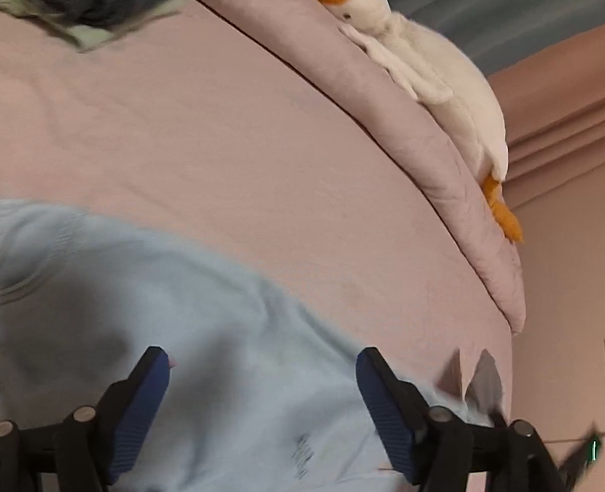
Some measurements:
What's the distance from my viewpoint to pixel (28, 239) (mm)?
117 mm

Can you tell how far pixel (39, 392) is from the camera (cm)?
10.3 cm

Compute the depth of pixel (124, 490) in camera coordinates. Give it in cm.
11.4 cm

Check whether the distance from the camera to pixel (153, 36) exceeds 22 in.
Nope

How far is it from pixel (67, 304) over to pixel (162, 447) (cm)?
10.0 cm

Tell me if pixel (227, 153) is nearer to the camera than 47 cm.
Yep

